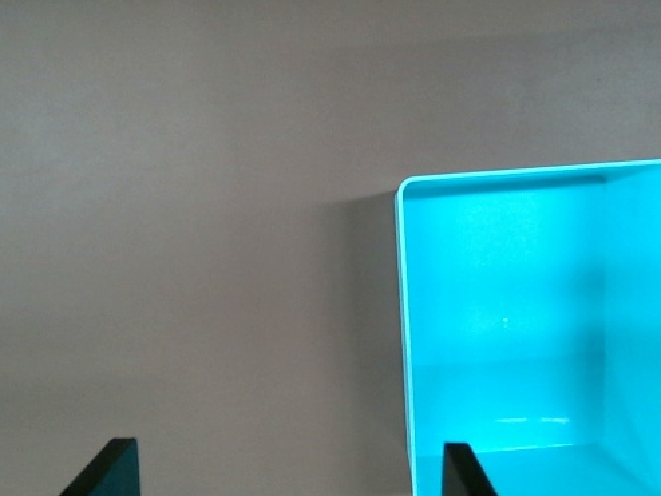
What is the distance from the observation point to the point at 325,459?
0.548 meters

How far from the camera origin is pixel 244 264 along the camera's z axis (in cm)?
52.4

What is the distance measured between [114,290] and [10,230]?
4.73 inches

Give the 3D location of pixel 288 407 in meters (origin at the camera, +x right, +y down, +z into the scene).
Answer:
(-0.045, 0.168, 0.541)

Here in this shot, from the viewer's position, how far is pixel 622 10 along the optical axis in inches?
19.81

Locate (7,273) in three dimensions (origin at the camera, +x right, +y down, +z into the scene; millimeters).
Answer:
(-330, 26, 523)

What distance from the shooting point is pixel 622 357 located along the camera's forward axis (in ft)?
1.684

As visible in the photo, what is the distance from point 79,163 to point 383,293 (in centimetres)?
33.1

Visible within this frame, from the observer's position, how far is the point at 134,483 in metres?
0.147

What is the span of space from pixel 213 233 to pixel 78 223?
0.137 metres

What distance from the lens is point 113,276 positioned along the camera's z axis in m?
0.524

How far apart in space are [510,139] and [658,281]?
0.618 ft

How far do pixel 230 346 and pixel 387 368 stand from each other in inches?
6.48

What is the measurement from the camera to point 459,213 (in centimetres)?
52.4

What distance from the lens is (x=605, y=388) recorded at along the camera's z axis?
0.545m

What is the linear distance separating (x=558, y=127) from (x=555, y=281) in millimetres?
156

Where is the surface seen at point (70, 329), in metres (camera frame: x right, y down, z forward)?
(-0.269, 0.084, 0.530)

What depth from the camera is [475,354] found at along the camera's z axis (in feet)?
1.789
